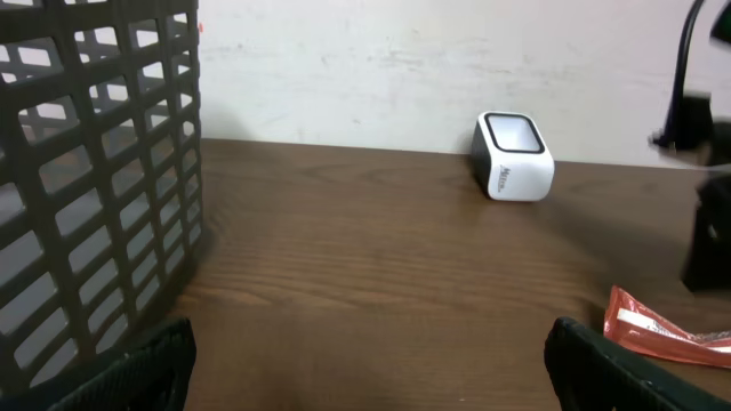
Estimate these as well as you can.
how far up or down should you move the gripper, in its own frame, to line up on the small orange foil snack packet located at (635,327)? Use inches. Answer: down 5.7
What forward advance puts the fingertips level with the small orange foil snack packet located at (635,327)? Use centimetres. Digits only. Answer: 15.3
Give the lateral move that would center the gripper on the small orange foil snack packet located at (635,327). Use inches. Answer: right 8.5
